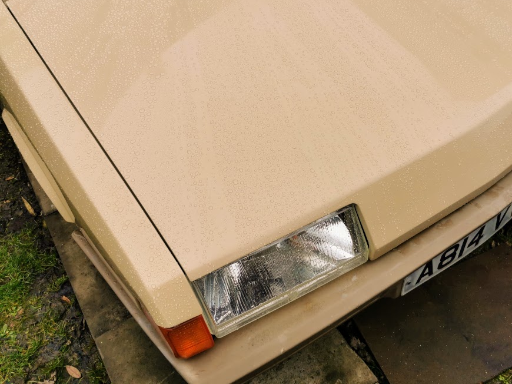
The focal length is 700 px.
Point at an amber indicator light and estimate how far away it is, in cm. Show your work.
Location: (189, 337)
Endpoints: (166, 339), (211, 335)
Span in pixels = sqrt((211 - 166)^2 + (339 - 335)^2) = 45 px
Actual span: about 7.8 cm
Depth = focal length * actual span / span in pixels = 700 * 7.8 / 45 = 121.3 cm
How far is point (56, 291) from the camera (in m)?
1.888
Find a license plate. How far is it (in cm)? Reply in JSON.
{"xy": [469, 241], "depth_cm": 148.4}
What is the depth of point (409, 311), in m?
1.732
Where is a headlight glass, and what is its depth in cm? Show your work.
Location: (282, 271)
Endpoints: (206, 311), (361, 229)
Span in pixels = sqrt((361 - 206)^2 + (311 - 229)^2) = 175 px
Actual span: about 31.3 cm
Depth = focal length * actual span / span in pixels = 700 * 31.3 / 175 = 125.2 cm
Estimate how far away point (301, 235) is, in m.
1.261
